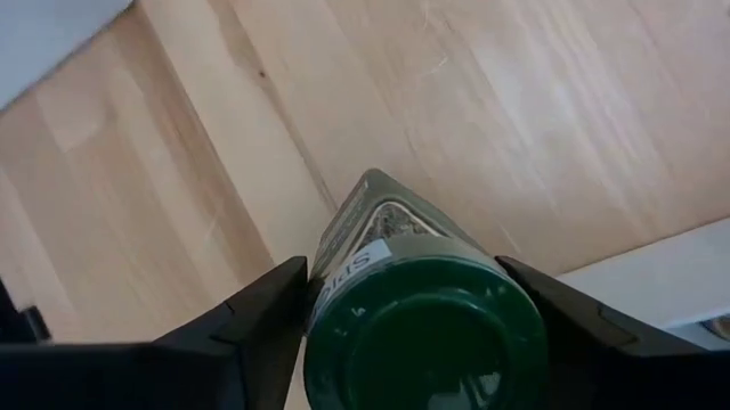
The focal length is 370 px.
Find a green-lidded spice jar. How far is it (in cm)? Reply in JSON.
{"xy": [427, 342], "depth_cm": 6.6}
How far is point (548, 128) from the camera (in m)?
0.168
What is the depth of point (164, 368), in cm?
4.2
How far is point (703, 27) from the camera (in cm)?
15.3
